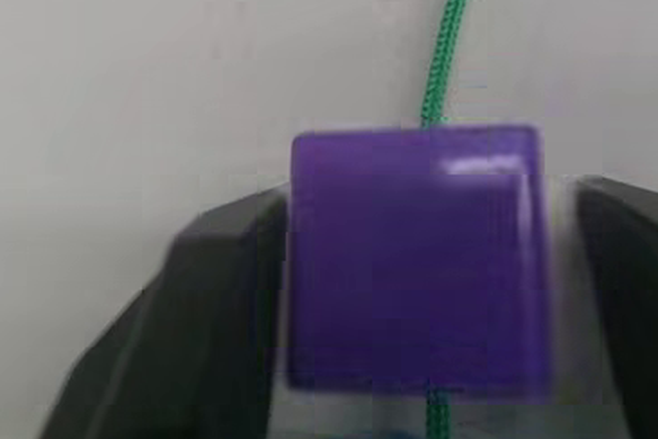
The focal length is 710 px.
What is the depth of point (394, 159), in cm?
8.4
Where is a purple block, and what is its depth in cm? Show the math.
Location: (417, 263)
Opposite edges: (418, 130), (418, 393)
Span in the image = 393 - 130 = 263 px
Actual span: about 3.0 cm
Depth = focal length * actual span / span in the image = 710 * 3.0 / 263 = 8.1 cm
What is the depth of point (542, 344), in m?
0.079
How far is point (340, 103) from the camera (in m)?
0.113
